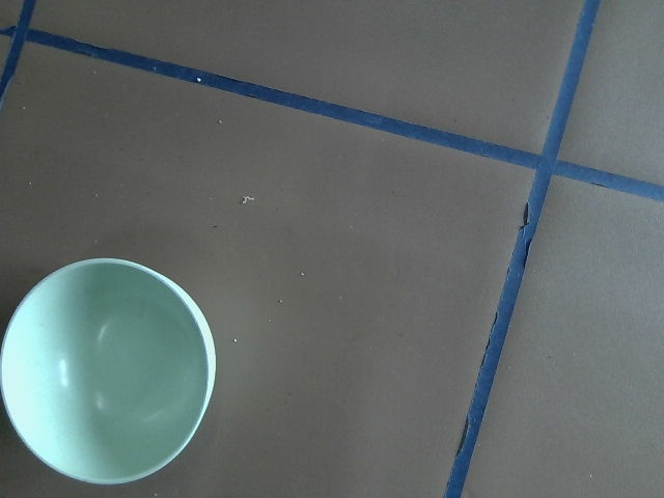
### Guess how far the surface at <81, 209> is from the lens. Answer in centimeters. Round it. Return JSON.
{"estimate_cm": 35}

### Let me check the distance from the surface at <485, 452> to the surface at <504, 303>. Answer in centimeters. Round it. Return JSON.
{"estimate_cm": 10}

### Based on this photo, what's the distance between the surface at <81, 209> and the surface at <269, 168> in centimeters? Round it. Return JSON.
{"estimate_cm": 14}

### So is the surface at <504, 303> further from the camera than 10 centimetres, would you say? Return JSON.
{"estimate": true}

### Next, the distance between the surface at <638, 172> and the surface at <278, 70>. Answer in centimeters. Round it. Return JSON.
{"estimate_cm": 26}

